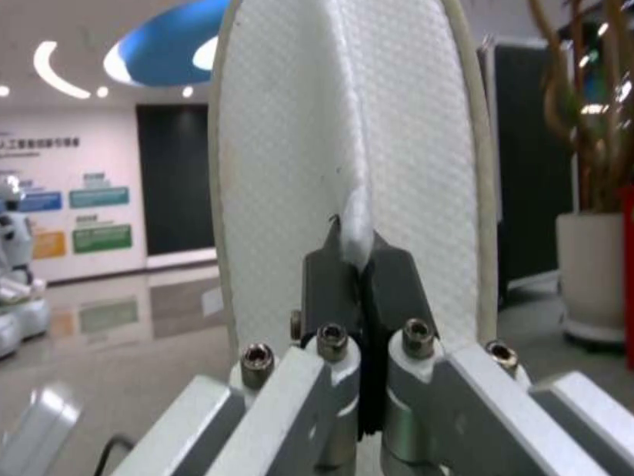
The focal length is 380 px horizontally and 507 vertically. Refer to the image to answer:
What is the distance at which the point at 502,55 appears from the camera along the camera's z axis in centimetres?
233.1

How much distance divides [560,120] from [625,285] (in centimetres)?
65.2

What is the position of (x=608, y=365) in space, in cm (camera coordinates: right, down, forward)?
(117.0, 38.3, 146.3)

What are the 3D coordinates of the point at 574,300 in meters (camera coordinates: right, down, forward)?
(1.227, 0.224, 1.745)

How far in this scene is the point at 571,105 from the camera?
1.779 m

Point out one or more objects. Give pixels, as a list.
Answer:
- slipper [294, 142]

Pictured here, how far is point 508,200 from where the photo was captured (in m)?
2.352

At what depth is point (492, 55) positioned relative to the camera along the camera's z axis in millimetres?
2307

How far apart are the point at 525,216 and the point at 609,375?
114.9 cm

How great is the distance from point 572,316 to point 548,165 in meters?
1.007

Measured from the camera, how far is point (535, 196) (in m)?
2.433

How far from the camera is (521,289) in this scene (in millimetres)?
2744

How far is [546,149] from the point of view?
2.459 meters

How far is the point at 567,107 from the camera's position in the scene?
1.788 metres
